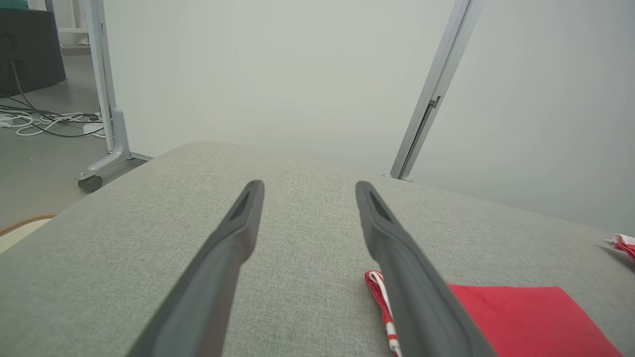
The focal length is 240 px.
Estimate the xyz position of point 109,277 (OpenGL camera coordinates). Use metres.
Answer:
(-0.178, -0.092, -0.203)

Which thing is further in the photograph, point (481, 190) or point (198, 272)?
point (481, 190)

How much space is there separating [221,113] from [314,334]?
77.9 centimetres

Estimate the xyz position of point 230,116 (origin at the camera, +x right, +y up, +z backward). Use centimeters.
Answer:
(-28.7, 18.8, -82.0)

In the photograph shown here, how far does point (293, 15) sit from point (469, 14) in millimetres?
448

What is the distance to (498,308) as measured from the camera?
8.88 inches

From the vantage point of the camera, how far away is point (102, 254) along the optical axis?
0.728 feet

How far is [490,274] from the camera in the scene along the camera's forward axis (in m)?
0.276

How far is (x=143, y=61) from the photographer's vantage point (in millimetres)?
794

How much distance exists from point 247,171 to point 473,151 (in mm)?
684

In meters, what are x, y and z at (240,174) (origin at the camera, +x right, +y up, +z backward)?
(-0.120, -0.004, -0.389)

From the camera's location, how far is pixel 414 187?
46.2cm

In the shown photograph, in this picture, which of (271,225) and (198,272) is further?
(271,225)

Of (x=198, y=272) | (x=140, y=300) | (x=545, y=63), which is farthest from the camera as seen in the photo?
(x=545, y=63)

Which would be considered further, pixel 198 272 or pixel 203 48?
pixel 203 48

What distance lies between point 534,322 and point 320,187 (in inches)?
11.42

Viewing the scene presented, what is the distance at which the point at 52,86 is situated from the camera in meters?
1.774

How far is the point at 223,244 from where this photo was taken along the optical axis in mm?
70

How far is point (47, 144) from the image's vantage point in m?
1.083

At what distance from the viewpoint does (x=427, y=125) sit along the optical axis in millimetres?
728

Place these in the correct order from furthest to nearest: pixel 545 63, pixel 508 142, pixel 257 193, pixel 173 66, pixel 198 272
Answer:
1. pixel 173 66
2. pixel 508 142
3. pixel 545 63
4. pixel 257 193
5. pixel 198 272

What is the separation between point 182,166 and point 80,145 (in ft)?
3.846

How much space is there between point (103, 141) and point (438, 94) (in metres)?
1.474
